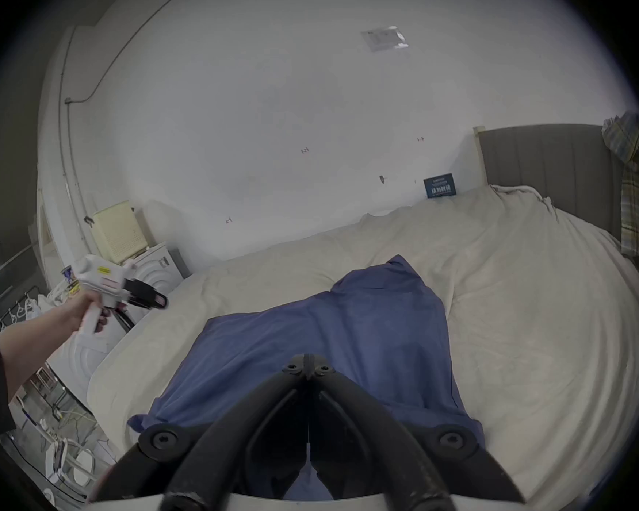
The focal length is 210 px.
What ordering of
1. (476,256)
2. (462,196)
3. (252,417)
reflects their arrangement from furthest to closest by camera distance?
(462,196)
(476,256)
(252,417)

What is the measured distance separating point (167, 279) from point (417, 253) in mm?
1598

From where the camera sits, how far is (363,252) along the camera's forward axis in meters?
0.661

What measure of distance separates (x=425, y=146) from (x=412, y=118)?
0.528 ft

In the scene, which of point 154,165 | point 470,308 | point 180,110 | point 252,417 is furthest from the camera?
point 154,165

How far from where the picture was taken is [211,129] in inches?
41.46

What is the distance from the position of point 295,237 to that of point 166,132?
4.227ft

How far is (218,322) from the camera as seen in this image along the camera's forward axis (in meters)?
0.554

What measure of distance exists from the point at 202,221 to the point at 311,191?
835 mm

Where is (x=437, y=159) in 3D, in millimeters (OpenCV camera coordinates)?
(637, -515, 927)

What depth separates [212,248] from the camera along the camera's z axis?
1.421 metres

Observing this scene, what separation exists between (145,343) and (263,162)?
3.615ft

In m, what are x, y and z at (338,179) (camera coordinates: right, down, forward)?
(0.104, -0.414, 1.078)

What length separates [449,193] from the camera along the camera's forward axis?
0.981 metres

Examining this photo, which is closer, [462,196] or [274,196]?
[462,196]

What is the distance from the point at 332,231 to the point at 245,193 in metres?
0.617

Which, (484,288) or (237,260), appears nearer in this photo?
(484,288)

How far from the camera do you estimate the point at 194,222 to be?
135.9cm

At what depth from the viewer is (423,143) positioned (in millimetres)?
911

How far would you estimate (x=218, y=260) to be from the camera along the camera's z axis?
4.769ft

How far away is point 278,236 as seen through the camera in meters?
1.278

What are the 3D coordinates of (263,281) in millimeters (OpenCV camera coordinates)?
(-204, 94, 740)
